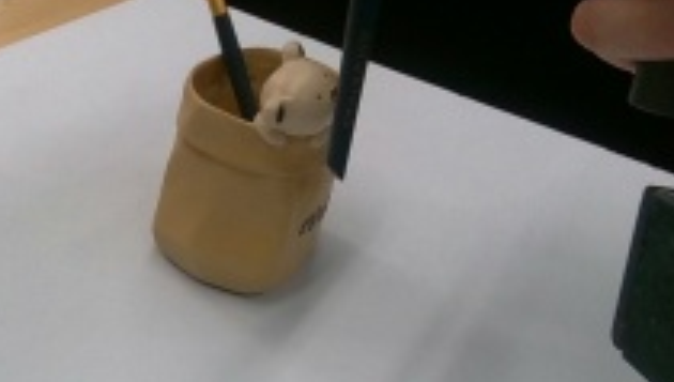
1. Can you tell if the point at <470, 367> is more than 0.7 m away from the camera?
no
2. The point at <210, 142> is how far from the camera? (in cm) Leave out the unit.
25.5
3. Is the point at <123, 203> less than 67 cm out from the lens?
yes
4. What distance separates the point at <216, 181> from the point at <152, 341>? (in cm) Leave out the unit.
6.5
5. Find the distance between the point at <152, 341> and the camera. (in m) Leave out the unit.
0.253
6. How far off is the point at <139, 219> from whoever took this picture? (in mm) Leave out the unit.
308
